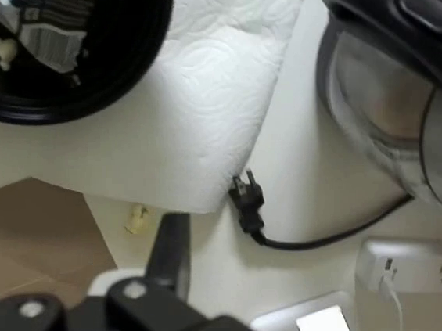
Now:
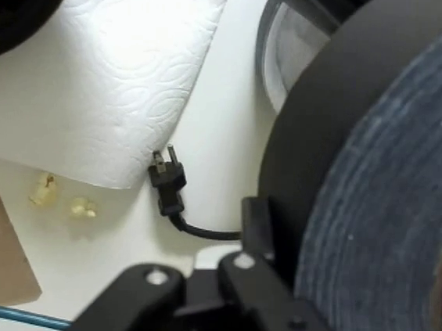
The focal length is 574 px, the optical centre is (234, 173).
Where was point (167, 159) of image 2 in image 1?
[246, 182]
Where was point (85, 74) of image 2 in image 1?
[171, 115]
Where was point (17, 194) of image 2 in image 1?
[115, 227]
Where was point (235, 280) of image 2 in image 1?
on the gripper
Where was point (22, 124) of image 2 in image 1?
[119, 164]
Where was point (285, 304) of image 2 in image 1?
on the gripper
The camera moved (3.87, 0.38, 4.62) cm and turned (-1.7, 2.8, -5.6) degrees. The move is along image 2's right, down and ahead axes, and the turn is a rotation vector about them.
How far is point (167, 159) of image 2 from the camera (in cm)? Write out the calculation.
In image 1: (246, 182)
Lens distortion: small
Without the rotation = (246, 182) rotated by (1.7, -2.8, 5.6) degrees = (218, 165)
Disparity in x = 218 - 167 = 51 px
Pixels from centre = 218 - 234 = -16 px
Depth = (focal length * move right - pixels from centre * move ahead) / disparity = (574 * 3.87 - (-16) * 4.62) / 51 = (2221.38 - (-73.92)) / 51 = 2295.3 / 51 = 45.0 cm
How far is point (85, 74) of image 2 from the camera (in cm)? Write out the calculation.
In image 1: (171, 115)
Lens distortion: small
Without the rotation = (171, 115) rotated by (1.7, -2.8, 5.6) degrees = (149, 90)
Disparity in x = 149 - 85 = 64 px
Pixels from centre = 149 - 234 = -85 px
Depth = (focal length * move right - pixels from centre * move ahead) / disparity = (574 * 3.87 - (-85) * 4.62) / 64 = (2221.38 - (-392.7)) / 64 = 2614.08 / 64 = 40.8 cm
